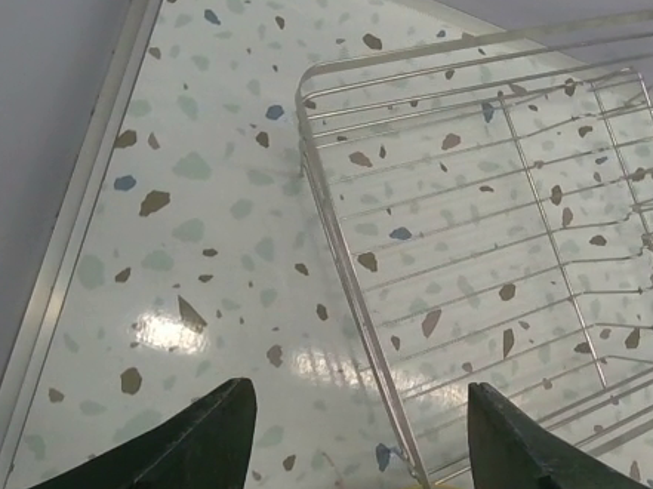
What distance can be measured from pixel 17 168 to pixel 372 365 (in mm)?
281

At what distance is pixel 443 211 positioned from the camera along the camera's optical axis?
0.509 metres

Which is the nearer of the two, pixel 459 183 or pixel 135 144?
pixel 135 144

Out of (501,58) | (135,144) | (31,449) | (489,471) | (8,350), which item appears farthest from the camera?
(501,58)

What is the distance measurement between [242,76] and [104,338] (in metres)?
0.236

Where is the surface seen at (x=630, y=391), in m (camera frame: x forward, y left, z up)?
(0.504, -0.285, -0.138)

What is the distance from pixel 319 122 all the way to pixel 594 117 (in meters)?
0.286

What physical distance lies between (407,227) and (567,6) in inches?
10.44

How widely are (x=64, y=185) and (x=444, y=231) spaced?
0.305m

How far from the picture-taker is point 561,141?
55.5cm

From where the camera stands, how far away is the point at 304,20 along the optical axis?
0.525 metres

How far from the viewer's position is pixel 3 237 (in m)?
0.402

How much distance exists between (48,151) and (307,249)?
7.82 inches

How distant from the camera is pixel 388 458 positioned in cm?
44.5

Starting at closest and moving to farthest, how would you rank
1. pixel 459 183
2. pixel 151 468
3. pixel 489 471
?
pixel 151 468, pixel 489 471, pixel 459 183

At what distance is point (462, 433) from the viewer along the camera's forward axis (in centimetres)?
46.2

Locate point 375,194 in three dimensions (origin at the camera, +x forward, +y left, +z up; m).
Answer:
(0.498, -0.043, 0.042)

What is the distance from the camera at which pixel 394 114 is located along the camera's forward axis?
522 millimetres

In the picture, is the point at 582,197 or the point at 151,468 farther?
the point at 582,197

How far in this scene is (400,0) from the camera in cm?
55.3

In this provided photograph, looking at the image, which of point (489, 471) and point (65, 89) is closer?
point (489, 471)

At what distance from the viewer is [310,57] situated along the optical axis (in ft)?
1.699

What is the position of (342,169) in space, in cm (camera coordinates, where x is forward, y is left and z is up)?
(49.8, -1.5, 6.3)
